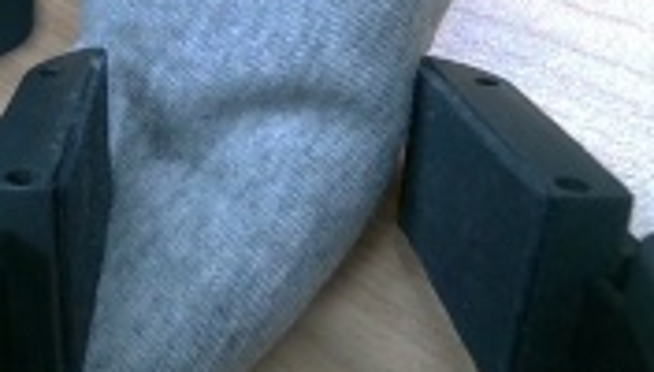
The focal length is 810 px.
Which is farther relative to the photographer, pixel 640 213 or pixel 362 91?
pixel 640 213

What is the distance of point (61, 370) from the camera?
0.222 ft

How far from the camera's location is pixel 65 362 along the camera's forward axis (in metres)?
0.069

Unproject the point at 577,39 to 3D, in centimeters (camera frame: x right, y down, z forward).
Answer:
(3.5, -2.1, 12.0)

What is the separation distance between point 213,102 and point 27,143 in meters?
0.022

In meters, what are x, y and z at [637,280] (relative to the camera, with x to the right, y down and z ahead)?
(0.023, 0.007, 0.068)

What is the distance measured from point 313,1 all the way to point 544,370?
0.040 metres

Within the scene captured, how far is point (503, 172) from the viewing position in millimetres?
74

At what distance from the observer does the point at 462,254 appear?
84mm

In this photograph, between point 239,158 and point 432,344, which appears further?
point 432,344

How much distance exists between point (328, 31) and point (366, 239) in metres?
0.041

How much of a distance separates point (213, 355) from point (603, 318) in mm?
37

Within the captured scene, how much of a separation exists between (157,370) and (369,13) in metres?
0.042

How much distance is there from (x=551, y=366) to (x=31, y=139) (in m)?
0.049

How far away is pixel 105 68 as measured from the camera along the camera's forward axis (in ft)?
0.279

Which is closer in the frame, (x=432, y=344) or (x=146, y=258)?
(x=146, y=258)

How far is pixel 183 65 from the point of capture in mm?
83

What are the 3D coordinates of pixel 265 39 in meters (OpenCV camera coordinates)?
(-0.006, -0.015, 0.081)

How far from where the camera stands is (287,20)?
0.081 metres

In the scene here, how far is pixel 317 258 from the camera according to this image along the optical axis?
0.289 ft

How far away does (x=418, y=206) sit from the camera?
0.093 metres
